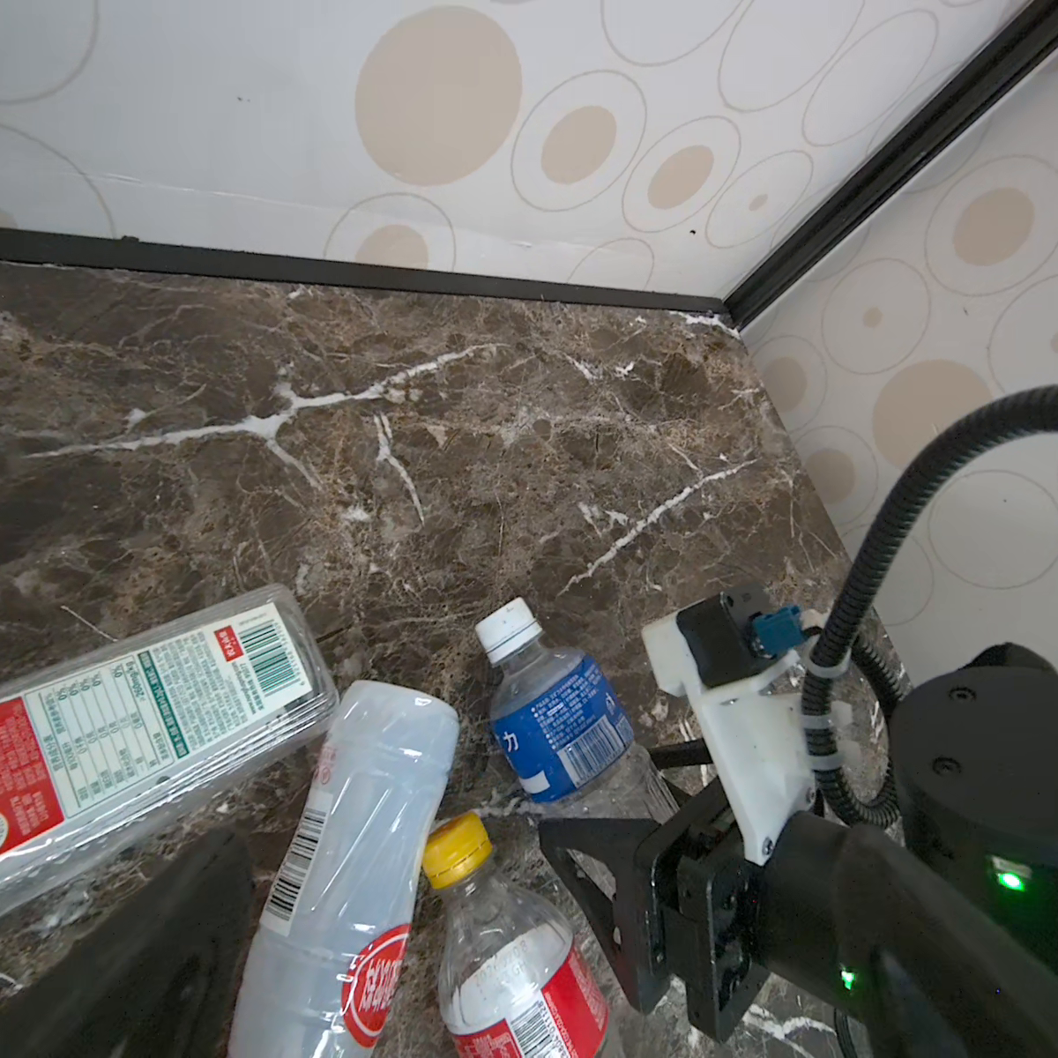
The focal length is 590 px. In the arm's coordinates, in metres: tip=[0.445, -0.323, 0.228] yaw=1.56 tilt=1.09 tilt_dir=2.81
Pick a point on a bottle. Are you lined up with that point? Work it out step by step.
Bottle: pixel (326, 957)
Where the gripper would land, going straight down: (307, 883)
Offset right in the picture ≈ 0.009 m
Offset up in the picture ≈ -0.022 m
Picture right, in the arm's axes = (cos(yaw), sin(yaw)) = (cos(1.56), sin(1.56)) = (0.011, 1.000)
Picture up, in the arm's axes = (-sin(yaw), cos(yaw)) = (-1.000, 0.011)
Move = offset right × picture right + offset up × picture up = 0.009 × (0.011, 1.000) + (-0.022) × (-1.000, 0.011) = (0.022, 0.009) m
Goal = tip + move = (0.445, -0.323) + (0.022, 0.009) = (0.467, -0.314) m
Distance to move = √(0.022² + 0.009²) = 0.024 m
Lined up (within 0.02 m)? 0.024 ≥ 0.02, so no
